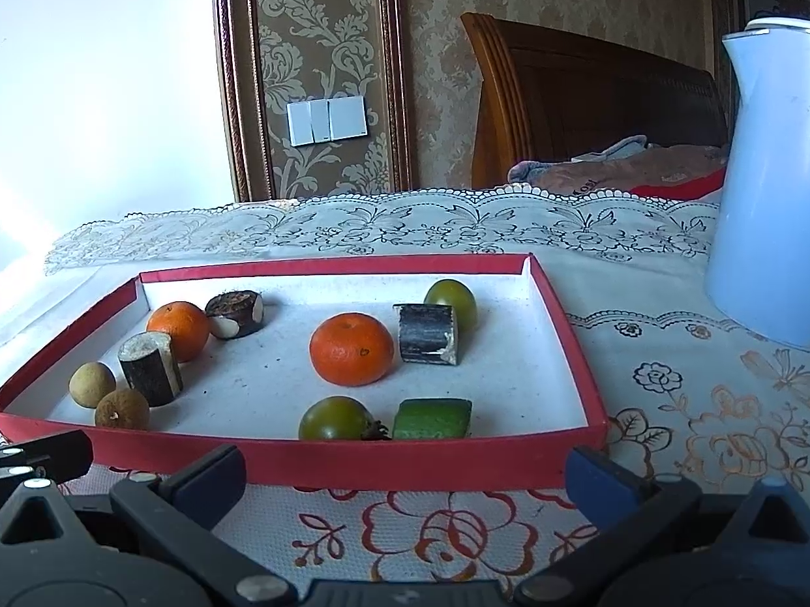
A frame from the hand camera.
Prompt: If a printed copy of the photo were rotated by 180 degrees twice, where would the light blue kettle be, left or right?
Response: Right.

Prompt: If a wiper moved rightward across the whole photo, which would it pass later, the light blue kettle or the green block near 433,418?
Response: The light blue kettle.

